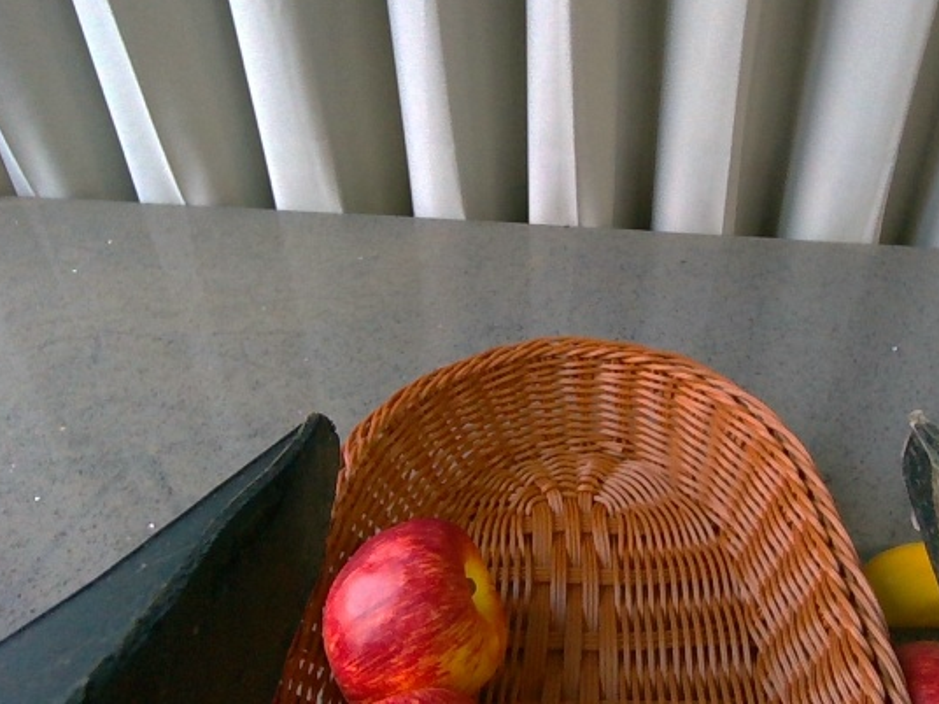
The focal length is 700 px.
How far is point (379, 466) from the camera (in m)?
0.352
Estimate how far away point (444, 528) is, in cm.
28.7
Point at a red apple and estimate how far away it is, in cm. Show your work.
Pixel: (410, 613)
Opposite edges: (323, 611), (505, 611)
Span in pixels = 505 − 323 = 182 px
Physical span ≈ 7.0 cm
Distance = focal length × physical span / span in pixels = 700 × 7.0 / 182 = 26.9 cm
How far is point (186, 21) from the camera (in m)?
0.631
